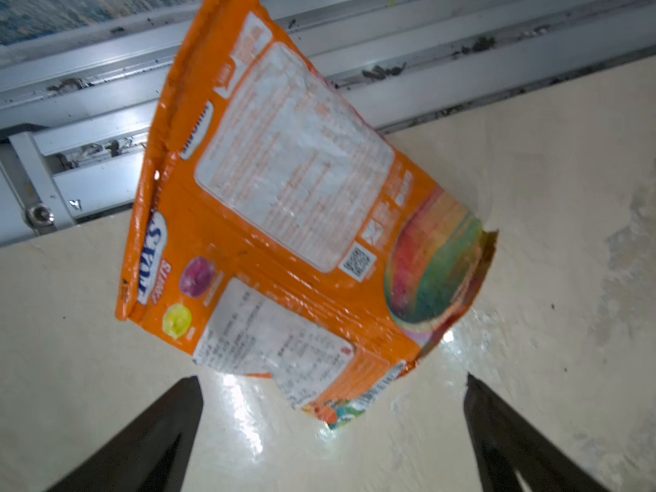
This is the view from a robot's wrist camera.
the wall rail at (80, 107) depth (from camera): 5.3 inches
range the point at (459, 233) to the wall rail at (80, 107): 7.6 inches
depth of the point at (36, 247): 4.9 inches
farther item, the point at (638, 389) vs the point at (130, 247): the point at (638, 389)
farthest of the point at (531, 200) and the point at (611, 323): the point at (611, 323)
